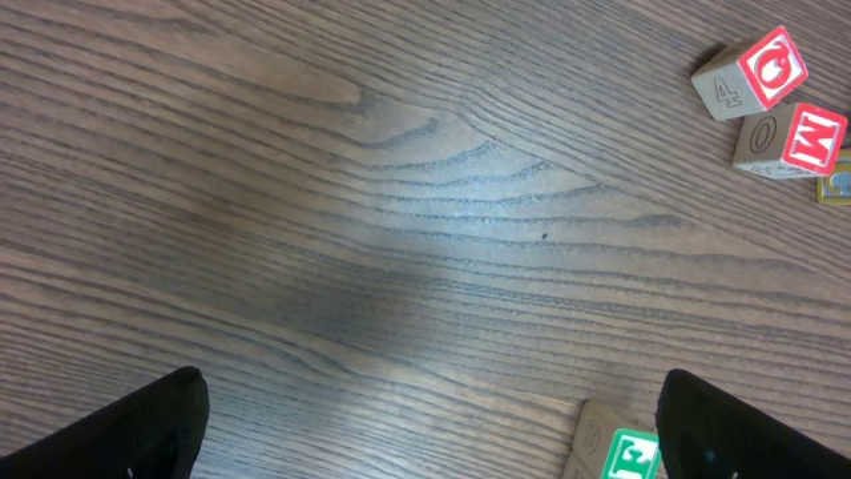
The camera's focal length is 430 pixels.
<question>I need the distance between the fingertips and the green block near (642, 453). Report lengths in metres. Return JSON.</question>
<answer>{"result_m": 0.178}</answer>
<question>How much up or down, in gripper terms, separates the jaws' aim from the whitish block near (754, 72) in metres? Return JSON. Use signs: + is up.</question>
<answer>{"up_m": 0.055}</answer>
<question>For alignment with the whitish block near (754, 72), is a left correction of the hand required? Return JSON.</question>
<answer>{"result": false}</answer>
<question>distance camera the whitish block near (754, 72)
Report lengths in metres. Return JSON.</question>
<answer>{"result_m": 0.205}</answer>
